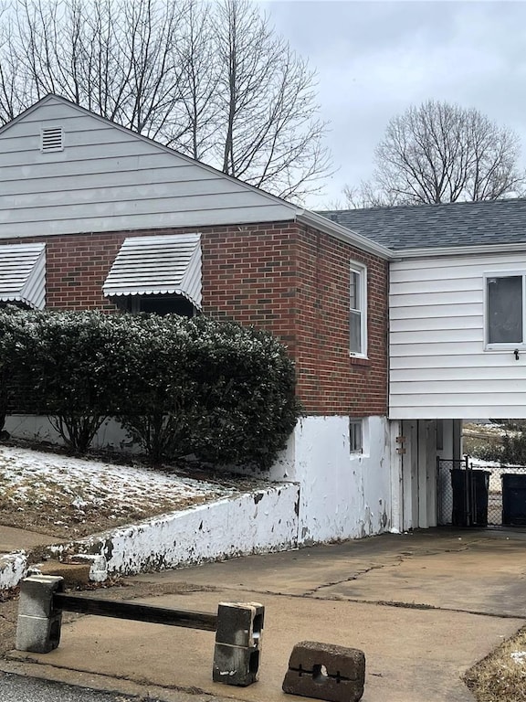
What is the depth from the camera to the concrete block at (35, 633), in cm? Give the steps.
Edges: (15, 634), (61, 634)
Real span parallel to the image plane ≈ 29.2 cm
Span in pixels = 61 − 15 = 46 px
Focal length ≈ 970 px
Distance = focal length × real span / span in pixels = 970 × 29.2 / 46 = 615.7 cm
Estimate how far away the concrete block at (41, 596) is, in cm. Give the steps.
Edges: (19, 591), (63, 591)
Real span parallel to the image plane ≈ 27.9 cm
Span in pixels = 63 − 19 = 44 px
Distance = focal length × real span / span in pixels = 970 × 27.9 / 44 = 615.1 cm
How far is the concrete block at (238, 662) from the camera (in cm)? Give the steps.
Edges: (212, 664), (259, 664)
Real span parallel to the image plane ≈ 27.0 cm
Span in pixels = 259 − 212 = 47 px
Distance = focal length × real span / span in pixels = 970 × 27.0 / 47 = 557.2 cm
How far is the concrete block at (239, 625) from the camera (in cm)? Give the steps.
Edges: (215, 625), (264, 625)
Real span parallel to the image plane ≈ 28.1 cm
Span in pixels = 264 − 215 = 49 px
Distance = focal length × real span / span in pixels = 970 × 28.1 / 49 = 556.3 cm
